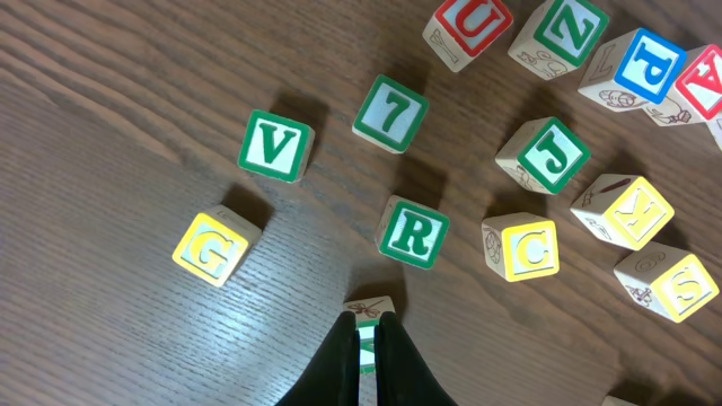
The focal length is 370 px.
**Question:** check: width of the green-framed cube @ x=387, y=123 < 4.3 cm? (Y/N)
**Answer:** Y

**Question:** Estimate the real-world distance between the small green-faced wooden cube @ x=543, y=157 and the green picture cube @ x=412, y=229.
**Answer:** 7.7 cm

